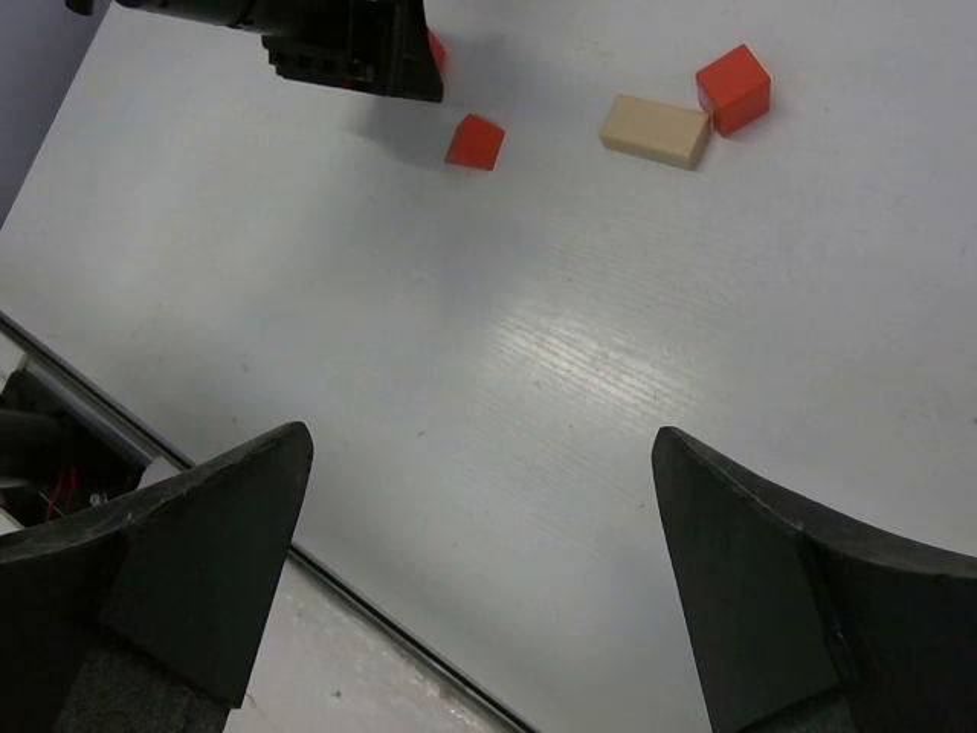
Along where the gripper points, the separation between its tips and the red-orange block @ (735, 83) is 23.7 cm.
For the fingers to line up with the small red block @ (477, 144), the hand should shift 1.3 cm to the left.
Moving straight along its axis, the tool tip reaches the level of the small red block @ (477, 144) after 28.8 cm.
Lining my fingers up with the red-orange block @ (735, 83) takes a sideways move of 12.8 cm to the right.
